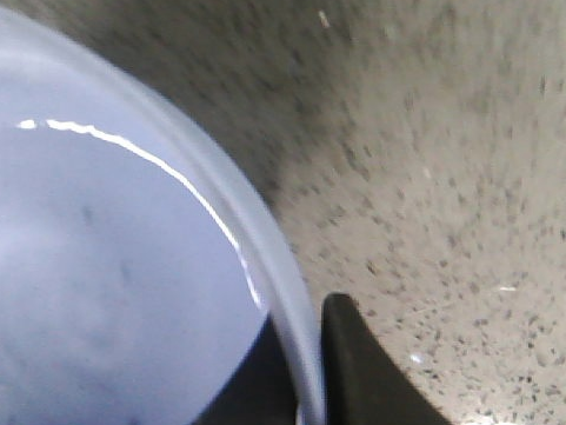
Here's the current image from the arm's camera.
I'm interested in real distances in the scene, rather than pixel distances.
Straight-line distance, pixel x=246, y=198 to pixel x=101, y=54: 6.4 cm.
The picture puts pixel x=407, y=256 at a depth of 17.6 cm.
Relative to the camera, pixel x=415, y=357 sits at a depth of 17.9 cm.
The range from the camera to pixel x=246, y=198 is 16.5 cm.
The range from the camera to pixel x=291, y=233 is 18.0 cm.
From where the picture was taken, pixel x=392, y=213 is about 17.5 cm away.
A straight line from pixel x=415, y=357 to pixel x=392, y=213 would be 4.5 cm long.
